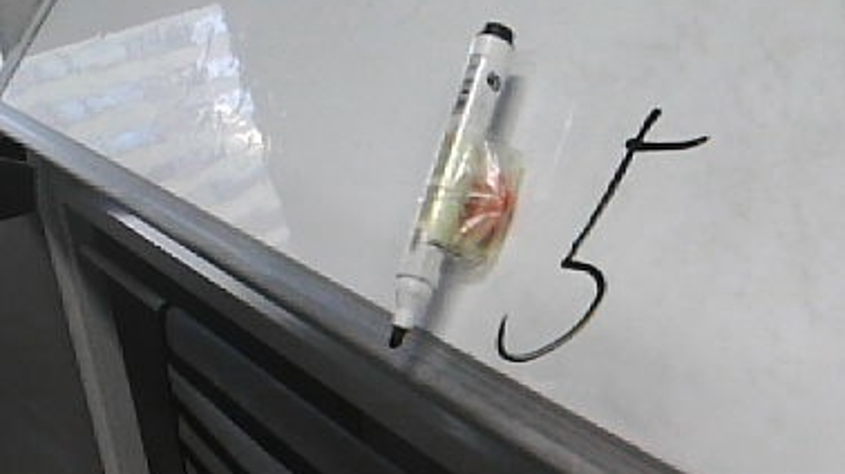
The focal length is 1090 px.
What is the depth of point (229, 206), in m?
0.54
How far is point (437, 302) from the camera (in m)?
0.41
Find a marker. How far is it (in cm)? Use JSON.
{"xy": [463, 144], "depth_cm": 39.9}
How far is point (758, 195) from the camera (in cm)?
33.5
